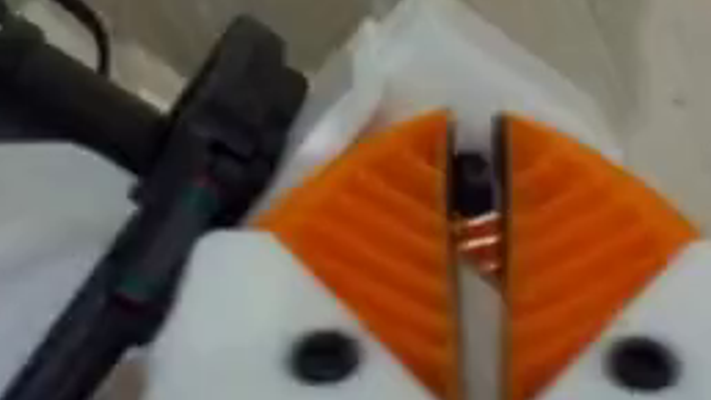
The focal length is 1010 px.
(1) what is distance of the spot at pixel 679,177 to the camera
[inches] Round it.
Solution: Around 15 in.
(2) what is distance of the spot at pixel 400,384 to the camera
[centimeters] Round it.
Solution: Depth: 13 cm.
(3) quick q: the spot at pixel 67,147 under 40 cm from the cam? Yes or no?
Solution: yes
